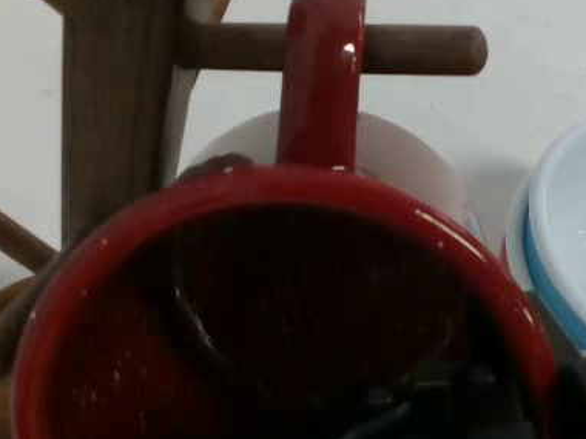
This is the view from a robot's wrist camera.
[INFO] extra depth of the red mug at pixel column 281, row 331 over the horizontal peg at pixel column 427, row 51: 2.4 in
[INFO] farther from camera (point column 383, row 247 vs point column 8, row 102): point column 8, row 102
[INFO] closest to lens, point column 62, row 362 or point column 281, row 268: point column 62, row 362
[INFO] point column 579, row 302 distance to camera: 15.4 in
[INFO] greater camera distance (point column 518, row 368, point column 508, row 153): point column 508, row 153
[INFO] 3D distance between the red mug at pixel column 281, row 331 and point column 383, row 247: 1.3 in
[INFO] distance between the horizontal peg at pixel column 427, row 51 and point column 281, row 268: 3.0 in
